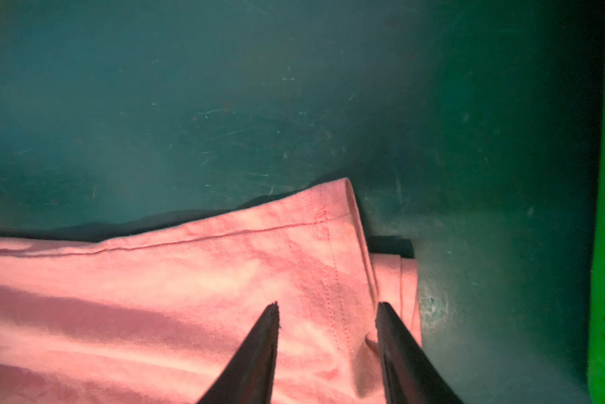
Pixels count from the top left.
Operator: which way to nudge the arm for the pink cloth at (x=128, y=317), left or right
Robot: Left, that's it.
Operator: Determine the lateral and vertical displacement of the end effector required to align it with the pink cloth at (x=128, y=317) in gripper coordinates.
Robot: The gripper should go 13.8 cm to the left and 6.2 cm down.
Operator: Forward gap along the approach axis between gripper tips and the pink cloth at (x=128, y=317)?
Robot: Approx. 4.8 cm.
